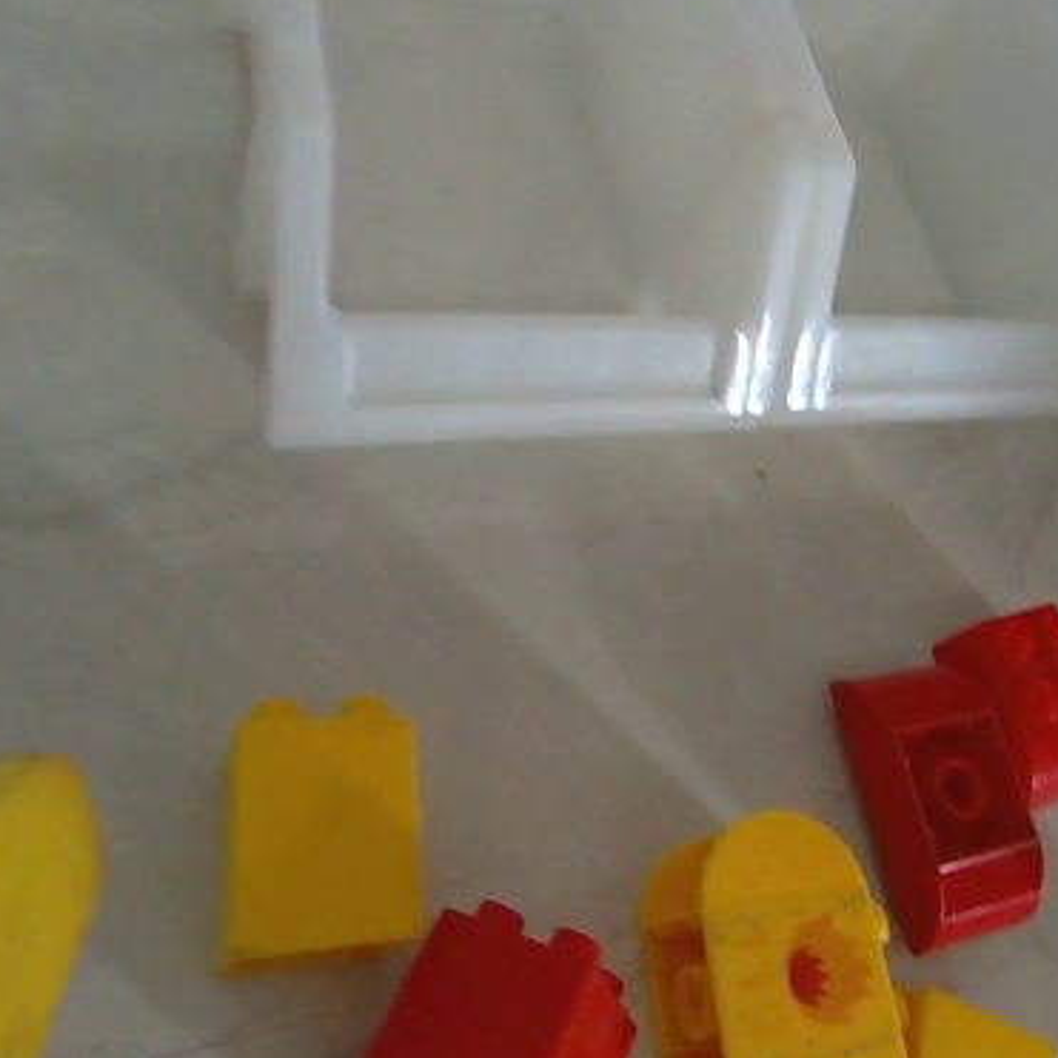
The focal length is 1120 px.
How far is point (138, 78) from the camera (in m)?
0.29
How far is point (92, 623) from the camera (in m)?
0.22
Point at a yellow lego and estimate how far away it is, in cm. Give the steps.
Position in the image: (323, 851)
Edge pixels: (322, 720), (322, 962)
Size in the image = 962 - 720 = 242 px
True size ~ 4.0 cm
Distance from the camera = focal length * true size / size in the image = 1120 * 4.0 / 242 = 18.5 cm
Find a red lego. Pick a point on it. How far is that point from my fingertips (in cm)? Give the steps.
Where the fingertips would meet: at (654, 815), depth ~ 9.3 cm
Red lego: at (494, 999), depth ~ 18.7 cm
Ahead = object depth - fingertip depth = 18.7 - 9.3 = 9.4 cm
Right of the fingertips ~ -2.6 cm
Down from the fingertips ~ 6.7 cm
Straight-line distance = sqrt(ahead**2 + right**2 + down**2) = sqrt(9.4**2 + (-2.6)**2 + 6.7**2) = 11.8 cm
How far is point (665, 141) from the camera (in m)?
0.31
